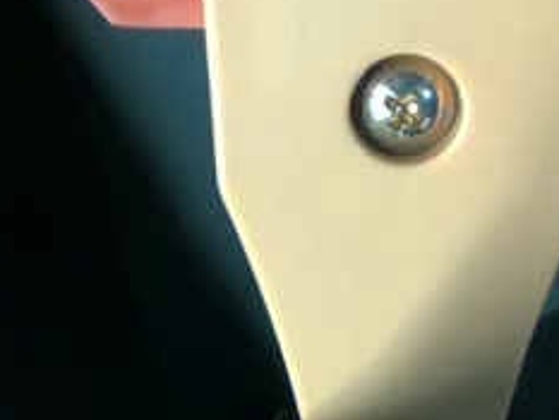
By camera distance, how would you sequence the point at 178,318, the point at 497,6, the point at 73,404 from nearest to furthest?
the point at 497,6
the point at 73,404
the point at 178,318

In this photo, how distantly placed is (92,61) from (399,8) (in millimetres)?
199

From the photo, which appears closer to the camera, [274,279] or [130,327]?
[274,279]

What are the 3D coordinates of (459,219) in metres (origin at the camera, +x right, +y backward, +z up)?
(0.015, -0.065, -0.001)

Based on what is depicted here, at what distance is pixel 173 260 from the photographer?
0.859 ft

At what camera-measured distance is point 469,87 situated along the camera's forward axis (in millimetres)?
60

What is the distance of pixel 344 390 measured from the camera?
0.239 ft

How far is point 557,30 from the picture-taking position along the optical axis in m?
0.058

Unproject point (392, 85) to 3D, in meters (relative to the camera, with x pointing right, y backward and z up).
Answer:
(0.009, -0.062, 0.010)

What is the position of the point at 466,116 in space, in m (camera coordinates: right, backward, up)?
(0.015, -0.062, 0.008)

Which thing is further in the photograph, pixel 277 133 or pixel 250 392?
pixel 250 392

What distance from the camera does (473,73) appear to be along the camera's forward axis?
0.060 m

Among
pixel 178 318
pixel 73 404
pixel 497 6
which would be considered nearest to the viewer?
pixel 497 6

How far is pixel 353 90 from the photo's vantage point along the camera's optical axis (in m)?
0.062

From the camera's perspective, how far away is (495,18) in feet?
0.191

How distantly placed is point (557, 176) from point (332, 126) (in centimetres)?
1.9

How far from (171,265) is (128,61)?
0.067 m

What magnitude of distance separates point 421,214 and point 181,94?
0.187m

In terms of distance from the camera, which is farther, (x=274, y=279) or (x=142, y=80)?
(x=142, y=80)

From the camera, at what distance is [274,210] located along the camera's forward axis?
0.067 m

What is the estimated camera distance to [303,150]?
0.064 m

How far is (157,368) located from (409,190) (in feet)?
0.727
